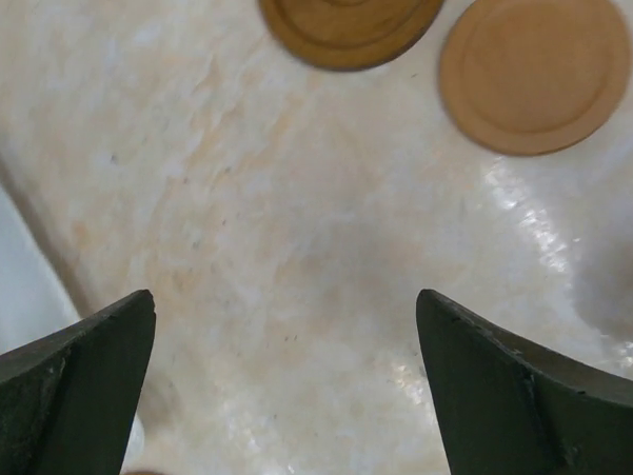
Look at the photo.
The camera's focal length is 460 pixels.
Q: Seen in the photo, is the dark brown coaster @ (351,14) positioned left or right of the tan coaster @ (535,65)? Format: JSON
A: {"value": "left"}
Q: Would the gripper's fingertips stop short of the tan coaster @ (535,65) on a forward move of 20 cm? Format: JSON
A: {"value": false}
